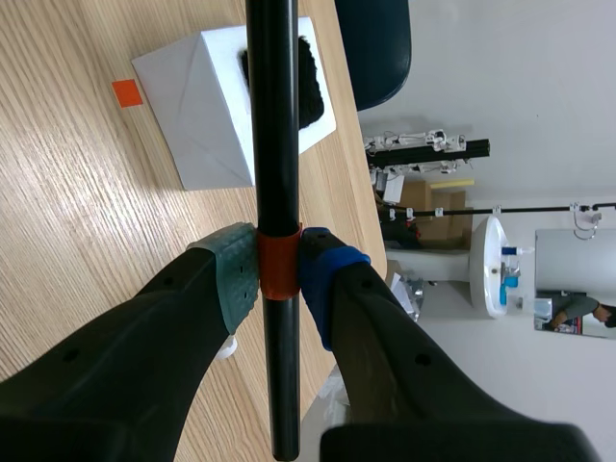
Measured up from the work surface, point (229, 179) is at 5.8 centimetres.
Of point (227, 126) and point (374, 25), point (374, 25) is lower.
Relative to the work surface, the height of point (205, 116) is 5.8 centimetres.
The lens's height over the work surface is 27.1 centimetres.
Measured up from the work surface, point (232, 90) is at 8.0 centimetres.
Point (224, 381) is 0.0 centimetres above the work surface.
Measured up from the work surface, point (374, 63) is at 2.4 centimetres.
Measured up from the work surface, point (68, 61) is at 0.0 centimetres.
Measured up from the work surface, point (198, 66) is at 6.8 centimetres.
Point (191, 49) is 6.6 centimetres above the work surface.
